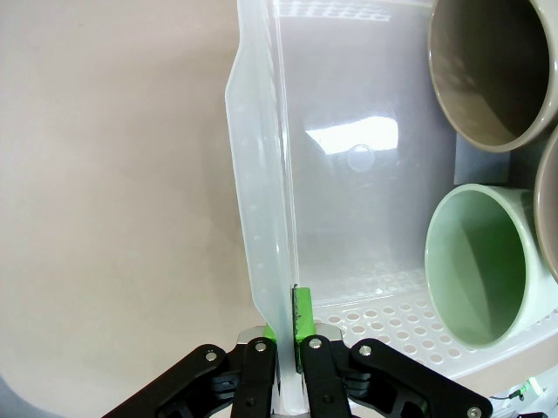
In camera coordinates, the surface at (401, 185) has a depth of 7.6 inches.
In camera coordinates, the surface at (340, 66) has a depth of 6.4 inches.
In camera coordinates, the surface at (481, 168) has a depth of 7.4 inches.
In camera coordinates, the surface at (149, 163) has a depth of 6.8 inches.
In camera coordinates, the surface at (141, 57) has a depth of 5.9 inches.
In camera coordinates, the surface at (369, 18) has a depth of 5.9 inches.
